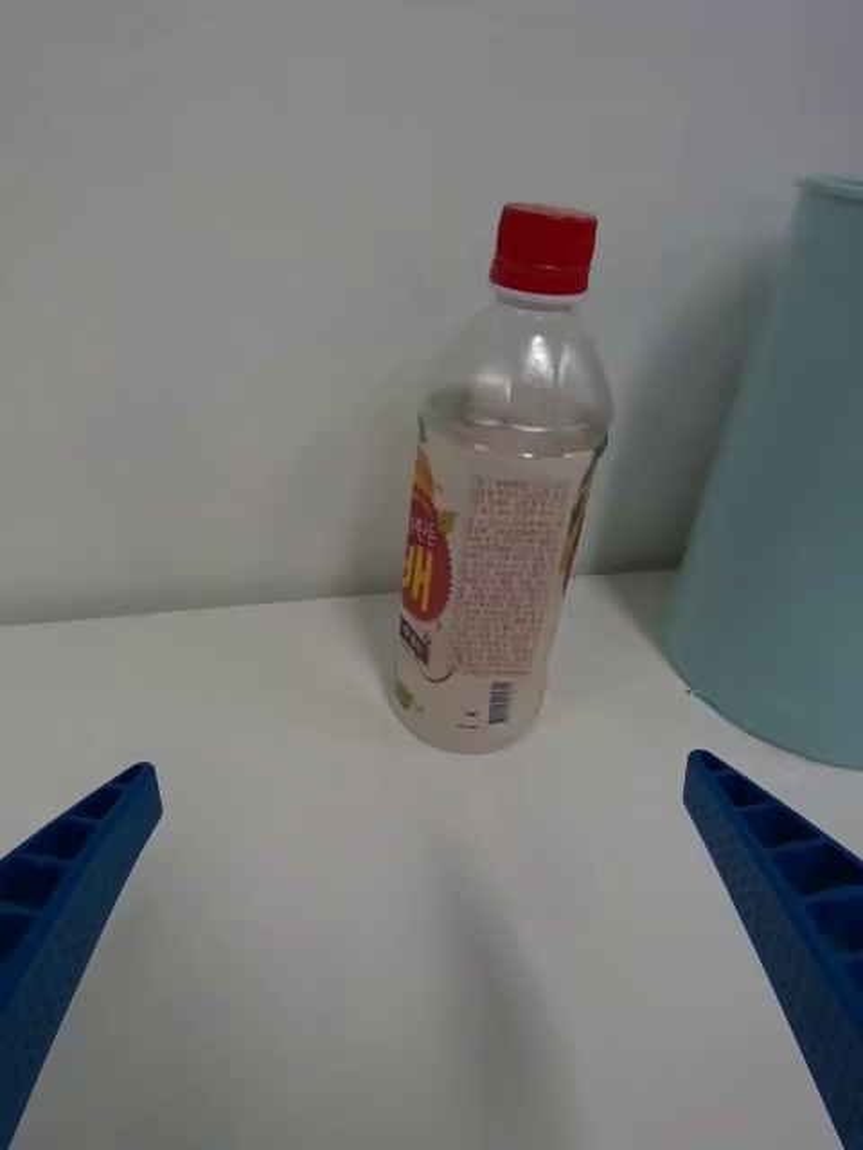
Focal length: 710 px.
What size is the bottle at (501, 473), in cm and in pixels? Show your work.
Real size ≈ 20.6 cm
Edge pixels: (433, 745), (567, 212)
Apparent size = √((567 − 433)² + (745 − 212)²) = 550 px
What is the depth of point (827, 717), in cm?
29.8
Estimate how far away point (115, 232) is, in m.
0.274
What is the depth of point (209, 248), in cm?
28.5
